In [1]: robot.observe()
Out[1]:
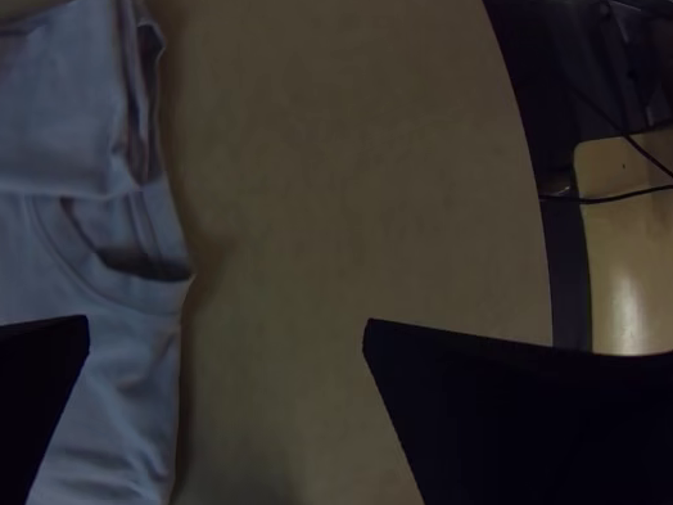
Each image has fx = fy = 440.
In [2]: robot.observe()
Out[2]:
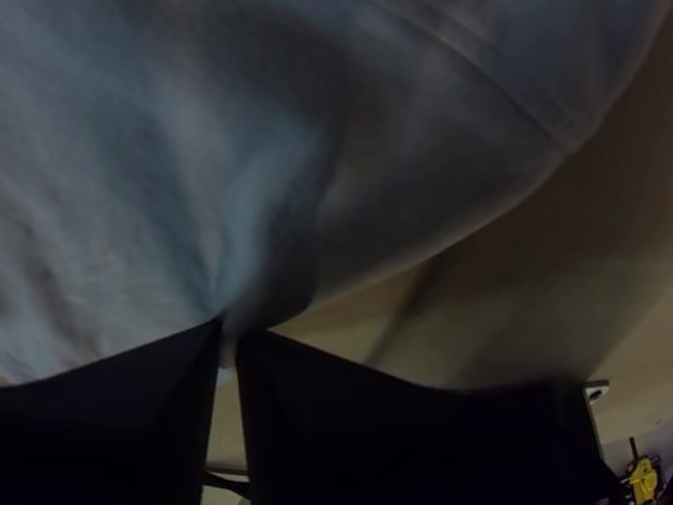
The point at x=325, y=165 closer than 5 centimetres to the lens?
no

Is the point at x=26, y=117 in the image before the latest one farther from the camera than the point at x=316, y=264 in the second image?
yes

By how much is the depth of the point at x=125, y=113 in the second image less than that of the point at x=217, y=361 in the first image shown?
20.8 centimetres

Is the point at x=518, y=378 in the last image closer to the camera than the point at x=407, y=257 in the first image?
yes

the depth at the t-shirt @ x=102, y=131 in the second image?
6.4 centimetres

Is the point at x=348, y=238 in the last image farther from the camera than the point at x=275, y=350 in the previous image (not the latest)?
no

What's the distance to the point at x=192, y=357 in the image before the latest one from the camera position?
26.6 centimetres

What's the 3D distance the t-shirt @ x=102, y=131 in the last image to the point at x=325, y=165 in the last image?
3.8 centimetres

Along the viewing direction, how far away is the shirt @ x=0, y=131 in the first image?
21.3 centimetres

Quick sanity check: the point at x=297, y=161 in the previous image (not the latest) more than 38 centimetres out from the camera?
no

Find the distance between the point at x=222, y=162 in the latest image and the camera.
7.1 centimetres

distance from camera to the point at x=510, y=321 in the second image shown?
12.3 centimetres

